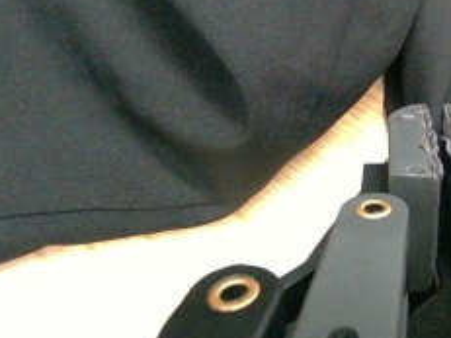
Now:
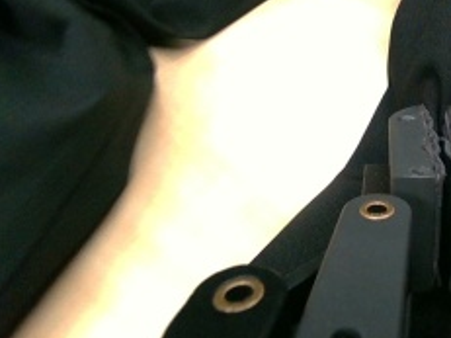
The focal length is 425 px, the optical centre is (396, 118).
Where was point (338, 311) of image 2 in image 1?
on the gripper
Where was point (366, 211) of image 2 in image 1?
on the gripper
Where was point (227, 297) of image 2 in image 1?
on the gripper
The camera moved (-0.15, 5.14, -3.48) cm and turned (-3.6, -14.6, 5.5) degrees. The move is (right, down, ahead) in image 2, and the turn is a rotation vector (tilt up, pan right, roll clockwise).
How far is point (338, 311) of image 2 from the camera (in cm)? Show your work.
Match in image 1: it moves with the camera, so can't triangulate
Depth by eye: about 5.2 cm
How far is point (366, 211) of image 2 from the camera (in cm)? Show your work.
Match in image 1: it moves with the camera, so can't triangulate
Depth by eye: about 7.0 cm
